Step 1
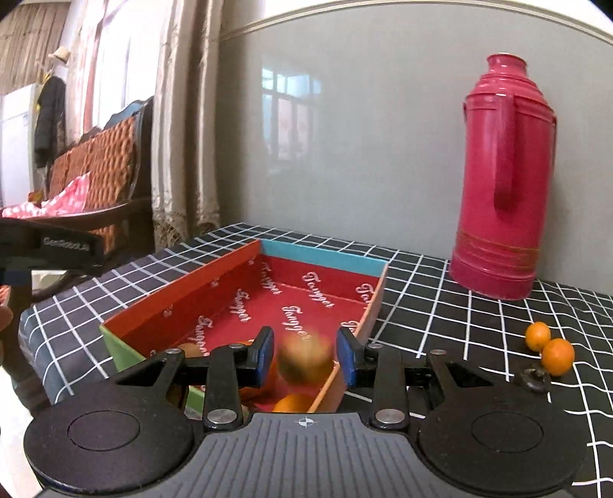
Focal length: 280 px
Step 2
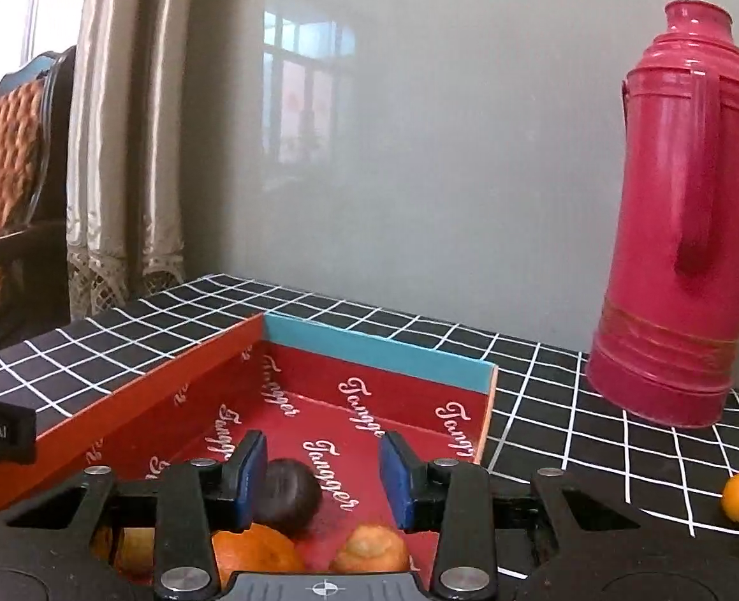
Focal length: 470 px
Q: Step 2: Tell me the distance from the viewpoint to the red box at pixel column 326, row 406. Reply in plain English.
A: About 323mm from the camera.
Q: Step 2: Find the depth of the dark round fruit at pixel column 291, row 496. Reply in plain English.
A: 199mm.
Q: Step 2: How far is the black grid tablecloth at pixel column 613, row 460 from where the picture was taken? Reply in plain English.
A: Around 284mm.
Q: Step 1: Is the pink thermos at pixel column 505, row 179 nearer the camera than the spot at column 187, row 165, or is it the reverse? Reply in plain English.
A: The pink thermos at pixel column 505, row 179 is closer.
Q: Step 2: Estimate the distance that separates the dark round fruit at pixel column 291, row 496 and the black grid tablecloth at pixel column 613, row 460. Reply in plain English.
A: They're about 221mm apart.
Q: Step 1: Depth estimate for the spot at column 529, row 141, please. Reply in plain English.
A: Looks like 256mm.
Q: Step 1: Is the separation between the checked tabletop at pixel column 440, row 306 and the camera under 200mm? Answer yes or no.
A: No
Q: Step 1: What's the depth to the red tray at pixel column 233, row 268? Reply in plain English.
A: Maybe 323mm.
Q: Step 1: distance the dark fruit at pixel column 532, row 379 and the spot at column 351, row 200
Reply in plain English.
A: They're about 468mm apart.
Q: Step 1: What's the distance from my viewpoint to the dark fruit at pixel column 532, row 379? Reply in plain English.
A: It's 167mm away.
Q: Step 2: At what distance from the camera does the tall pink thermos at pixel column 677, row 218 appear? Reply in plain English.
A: 295mm or so.
